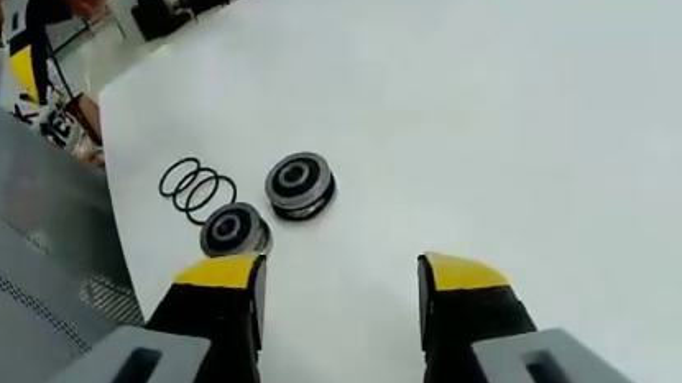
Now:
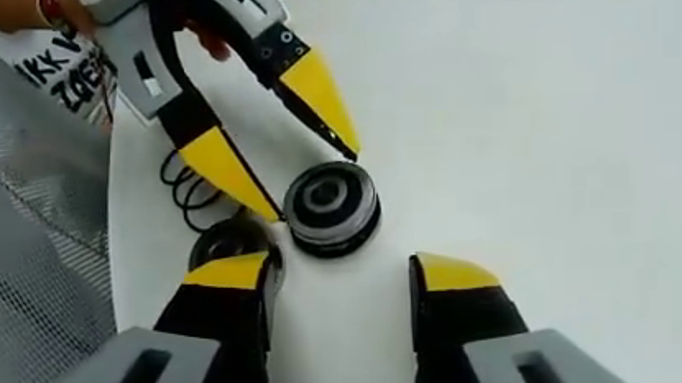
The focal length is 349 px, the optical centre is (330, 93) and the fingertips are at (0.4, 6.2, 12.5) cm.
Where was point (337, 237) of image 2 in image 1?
[305, 202]
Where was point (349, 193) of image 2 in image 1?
[310, 172]
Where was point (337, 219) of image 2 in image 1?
[303, 189]
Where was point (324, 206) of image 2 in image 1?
[293, 182]
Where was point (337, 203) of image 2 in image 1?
[302, 179]
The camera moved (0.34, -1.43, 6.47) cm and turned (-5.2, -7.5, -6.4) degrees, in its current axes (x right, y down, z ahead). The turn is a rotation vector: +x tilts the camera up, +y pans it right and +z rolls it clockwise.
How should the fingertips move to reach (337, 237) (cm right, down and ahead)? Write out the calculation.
In image 1: (305, 202)
Lens distortion: small
With the camera's turn undone = (305, 202) rotated by (5.2, 7.5, 6.4) degrees = (341, 167)
Shift in y = 167 − 237 = -70 px
Pixels from centre = 167 − 93 = 74 px
Depth = (focal length × move down − pixels from centre × move ahead) / shift = (349 × (-1.43) − 74 × 6.47) / (-70) = (-499.07 − 478.78) / (-70) = -977.85 / (-70) = 14.0 cm
Right of the camera ≈ 0.3 cm
Down from the camera ≈ 6.2 cm
Offset = (right, down, depth) − fingertips = (0.3, 6.2, 14.0) − (0.4, 6.2, 12.5) = (-0.1, 0.0, 1.5) cm
Between the fingers? maybe
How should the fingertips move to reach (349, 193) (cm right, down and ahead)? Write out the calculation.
In image 1: (310, 172)
Lens distortion: small
With the camera's turn undone = (310, 172) rotated by (5.2, 7.5, 6.4) degrees = (349, 139)
Shift in y = 139 − 193 = -54 px
Pixels from centre = 139 − 93 = 46 px
Depth = (focal length × move down − pixels from centre × move ahead) / shift = (349 × (-1.43) − 46 × 6.47) / (-54) = (-499.07 − 297.62) / (-54) = -796.69 / (-54) = 14.8 cm
Right of the camera ≈ 0.8 cm
Down from the camera ≈ 4.4 cm
Offset = (right, down, depth) − fingertips = (0.8, 4.4, 14.8) − (0.4, 6.2, 12.5) = (0.4, -1.8, 2.3) cm
Between the fingers? no
